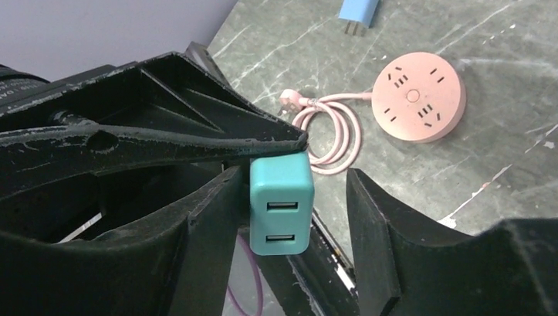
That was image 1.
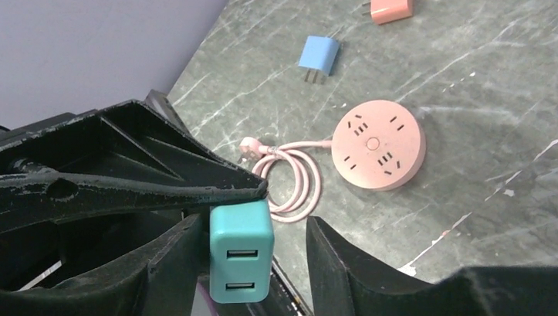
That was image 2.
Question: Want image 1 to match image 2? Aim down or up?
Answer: up

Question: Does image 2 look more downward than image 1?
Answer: no

